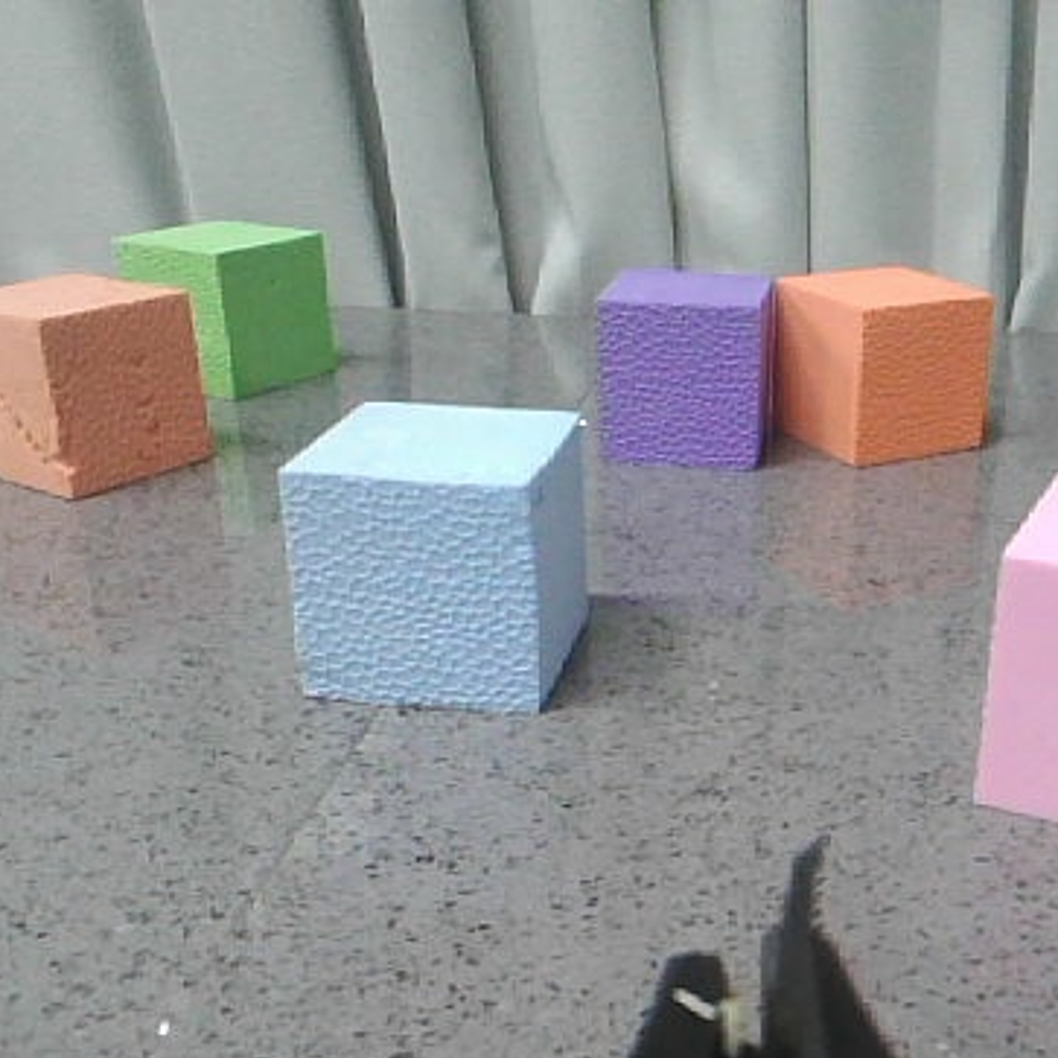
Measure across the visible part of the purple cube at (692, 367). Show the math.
True size ≈ 6.2 cm
Edges: (599, 364), (768, 371)
Apparent size = √((768 - 599)² + (371 - 364)²) = 169 px
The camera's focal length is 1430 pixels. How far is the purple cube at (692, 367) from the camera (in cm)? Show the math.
Depth = focal length · true size / apparent size = 1430 · 6.2 / 169 = 52.5 cm
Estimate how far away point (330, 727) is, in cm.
34.7
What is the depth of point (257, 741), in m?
0.34
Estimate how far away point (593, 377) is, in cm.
65.0
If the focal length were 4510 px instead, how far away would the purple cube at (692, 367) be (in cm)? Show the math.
Depth = focal length · true size / apparent size = 4510 · 6.2 / 169 = 165.5 cm
